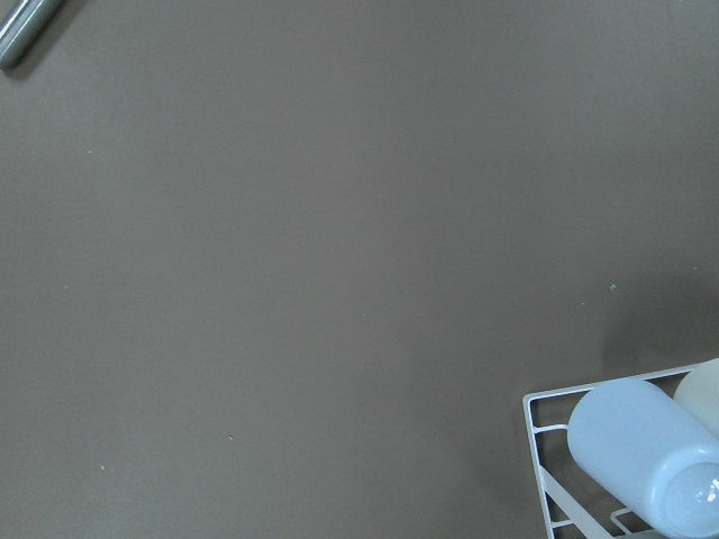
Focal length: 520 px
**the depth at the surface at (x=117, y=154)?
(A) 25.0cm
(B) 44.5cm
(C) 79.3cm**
B

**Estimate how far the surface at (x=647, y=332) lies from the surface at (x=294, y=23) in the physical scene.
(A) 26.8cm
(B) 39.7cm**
B

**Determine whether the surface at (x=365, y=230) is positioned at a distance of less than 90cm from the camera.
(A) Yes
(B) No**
A

